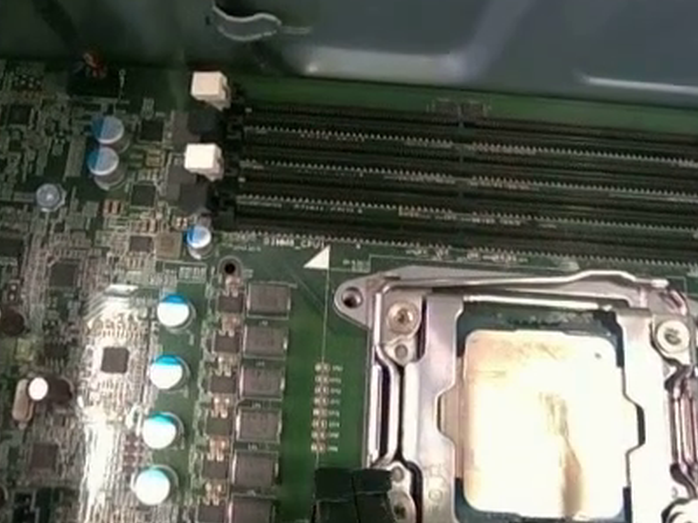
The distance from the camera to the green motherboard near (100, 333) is 173mm.
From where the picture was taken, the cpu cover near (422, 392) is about 172mm away.
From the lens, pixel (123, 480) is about 166mm away.
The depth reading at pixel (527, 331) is 176mm.
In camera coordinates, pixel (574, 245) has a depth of 189mm.
